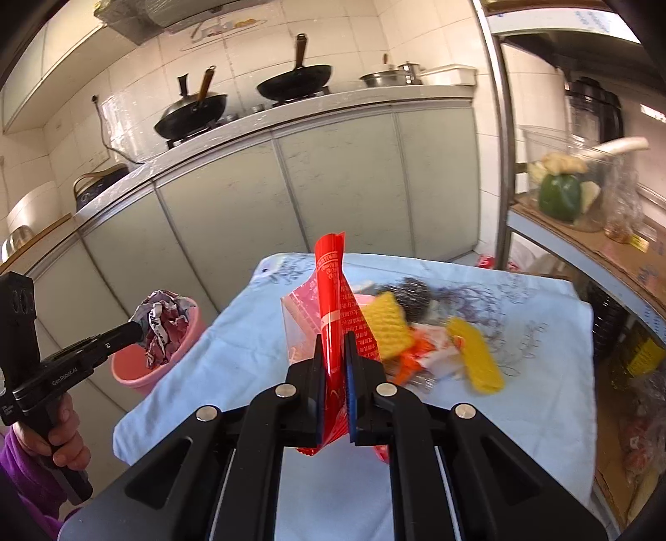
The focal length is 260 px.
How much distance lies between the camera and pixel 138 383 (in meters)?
0.28

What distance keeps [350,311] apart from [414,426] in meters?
0.06

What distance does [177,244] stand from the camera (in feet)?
2.38

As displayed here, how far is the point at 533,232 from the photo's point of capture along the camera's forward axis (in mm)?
369

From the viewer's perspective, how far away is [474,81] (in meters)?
0.65

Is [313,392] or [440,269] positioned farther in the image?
[440,269]

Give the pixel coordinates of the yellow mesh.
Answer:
[475, 354]

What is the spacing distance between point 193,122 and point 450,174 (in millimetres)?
1002

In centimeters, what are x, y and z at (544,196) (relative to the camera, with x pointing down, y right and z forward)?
(-13.8, 37.3, 32.3)

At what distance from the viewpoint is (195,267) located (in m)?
0.78

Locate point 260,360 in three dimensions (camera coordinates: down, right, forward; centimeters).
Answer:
(11.0, -9.3, 30.5)

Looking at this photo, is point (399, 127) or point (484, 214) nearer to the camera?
point (399, 127)

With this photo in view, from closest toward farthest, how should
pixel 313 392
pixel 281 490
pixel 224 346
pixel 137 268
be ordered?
pixel 313 392 → pixel 281 490 → pixel 224 346 → pixel 137 268

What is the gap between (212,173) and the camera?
659 millimetres

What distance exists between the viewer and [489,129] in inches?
29.02

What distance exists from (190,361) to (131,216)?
0.63m

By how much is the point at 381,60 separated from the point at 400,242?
98.2 centimetres

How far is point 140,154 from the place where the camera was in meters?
0.94
